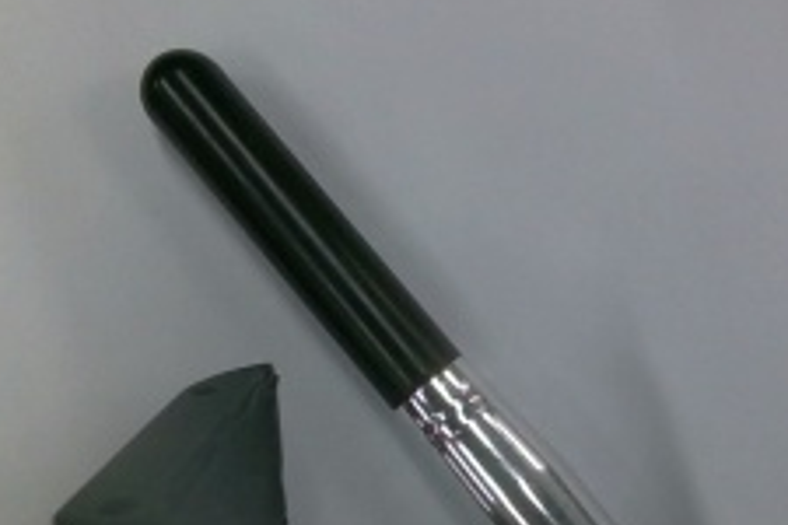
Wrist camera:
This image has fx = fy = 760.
How long is the handle at (362, 302), measured along its longest visible side?
A: 116 millimetres B: 77 millimetres
-> B
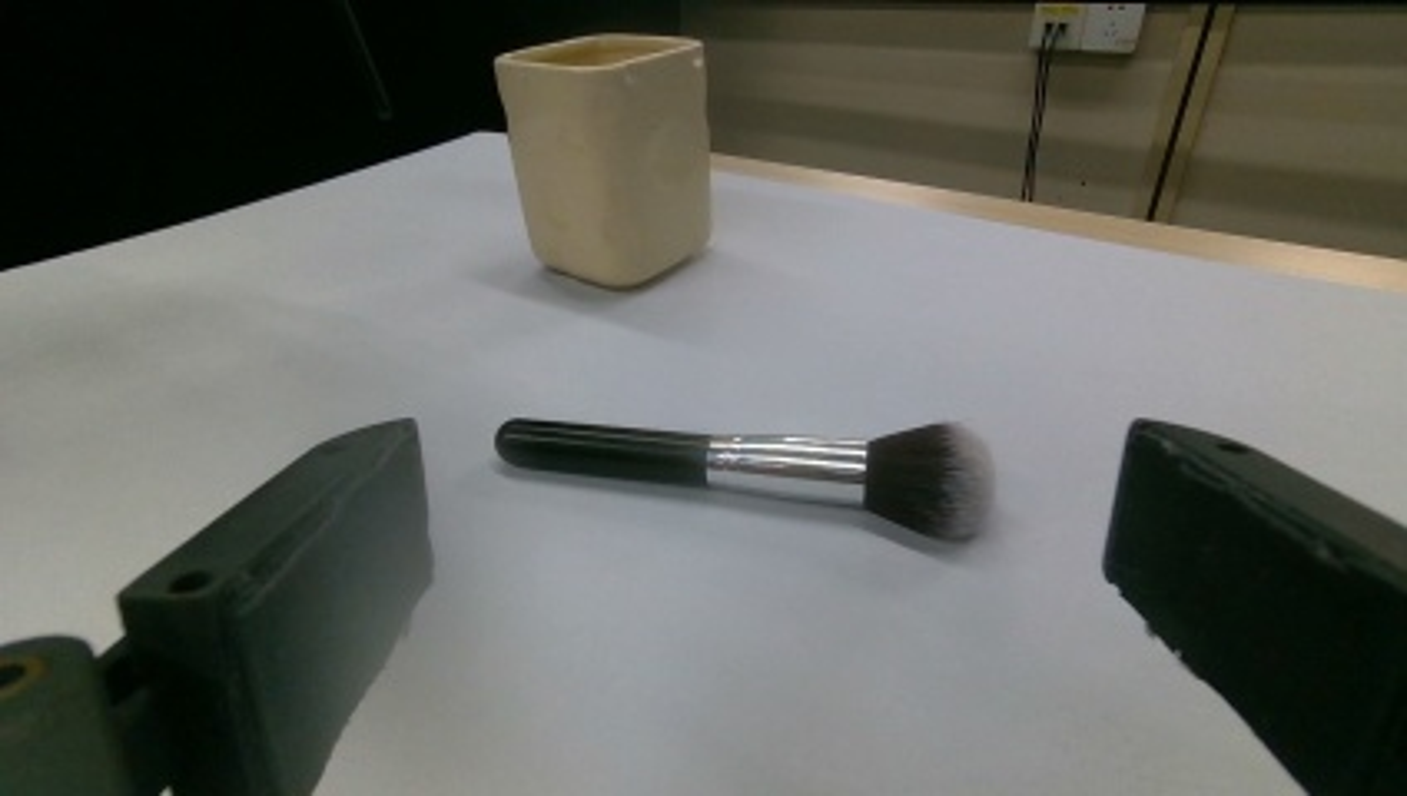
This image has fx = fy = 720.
How long is the silver ferrule at (808, 469), measured along its longest visible side?
A: 49 millimetres B: 31 millimetres
-> A
